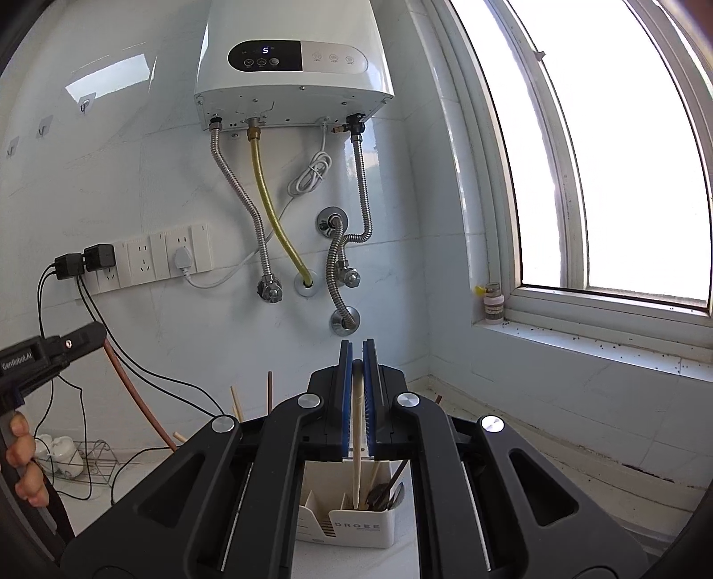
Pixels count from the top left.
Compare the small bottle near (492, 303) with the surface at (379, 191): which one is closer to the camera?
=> That's the small bottle near (492, 303).
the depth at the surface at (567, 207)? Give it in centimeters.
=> 37.8 centimeters.
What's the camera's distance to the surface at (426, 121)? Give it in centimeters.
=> Around 52.5 centimeters.
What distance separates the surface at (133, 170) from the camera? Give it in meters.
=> 0.372 meters.
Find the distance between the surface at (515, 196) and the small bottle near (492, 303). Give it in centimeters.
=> About 22.7 centimeters apart.
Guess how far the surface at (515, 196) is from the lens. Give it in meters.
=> About 0.473 meters from the camera.
